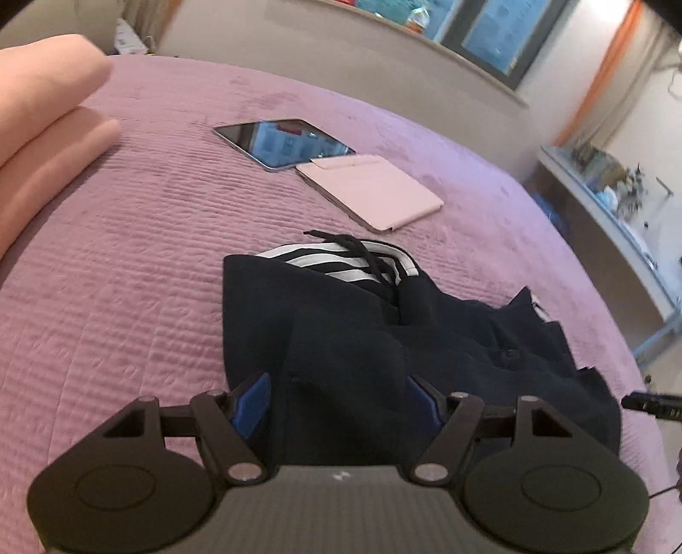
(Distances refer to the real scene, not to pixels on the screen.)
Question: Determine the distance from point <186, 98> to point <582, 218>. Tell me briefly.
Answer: It's about 2.44 m.

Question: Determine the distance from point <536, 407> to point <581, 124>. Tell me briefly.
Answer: It's about 2.55 m.

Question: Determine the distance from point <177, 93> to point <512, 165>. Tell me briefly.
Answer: It's about 2.08 m.

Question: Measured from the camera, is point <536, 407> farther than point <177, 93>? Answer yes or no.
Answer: no

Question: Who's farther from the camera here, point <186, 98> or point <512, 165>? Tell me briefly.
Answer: That's point <512, 165>.

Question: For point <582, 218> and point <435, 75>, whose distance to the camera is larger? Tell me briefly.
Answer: Point <582, 218>, I'd say.

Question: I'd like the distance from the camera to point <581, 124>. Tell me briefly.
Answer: Its depth is about 1.52 m.

